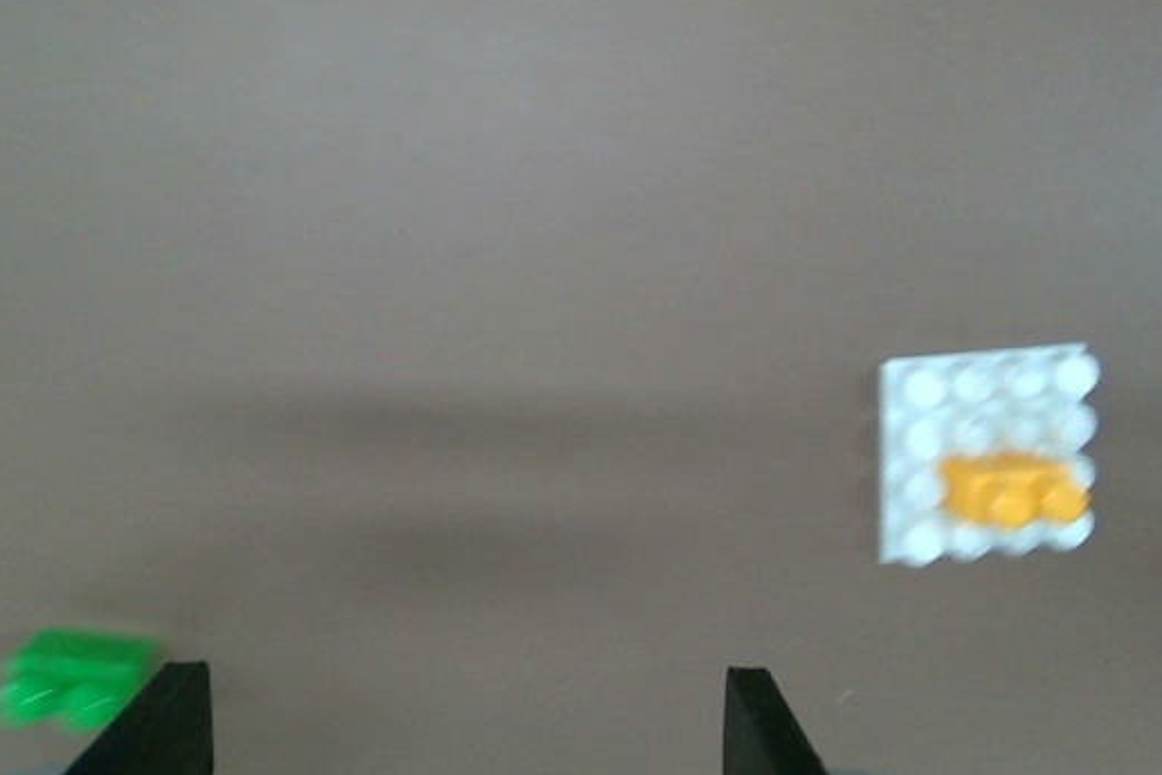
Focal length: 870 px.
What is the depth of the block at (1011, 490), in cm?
49.2
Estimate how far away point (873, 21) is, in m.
0.50
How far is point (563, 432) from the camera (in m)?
0.52
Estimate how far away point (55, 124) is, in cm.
46.3
